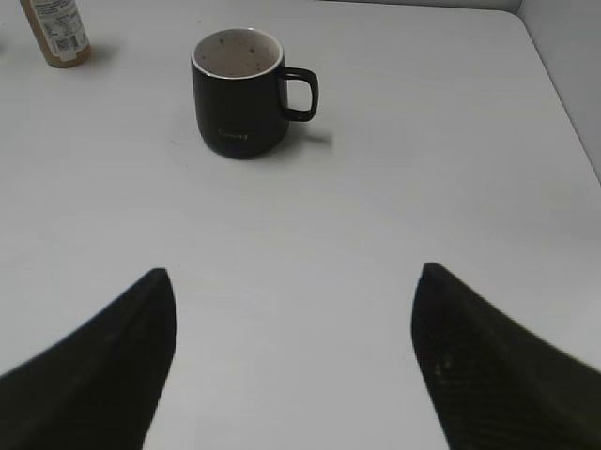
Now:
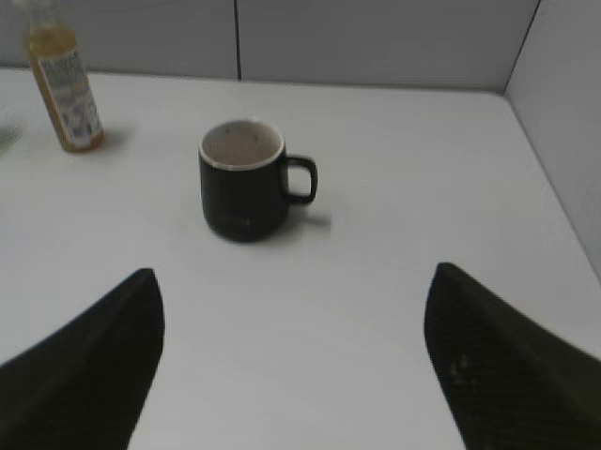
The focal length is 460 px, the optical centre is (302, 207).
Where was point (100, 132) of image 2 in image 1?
[87, 46]
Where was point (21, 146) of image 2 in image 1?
[4, 61]
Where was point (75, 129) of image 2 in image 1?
[59, 42]
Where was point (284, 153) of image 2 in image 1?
[282, 64]
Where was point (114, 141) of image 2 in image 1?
[101, 54]
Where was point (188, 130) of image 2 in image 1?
[180, 43]
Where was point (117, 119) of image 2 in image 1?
[104, 31]
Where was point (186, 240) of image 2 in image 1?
[182, 157]
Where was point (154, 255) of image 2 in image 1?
[150, 172]
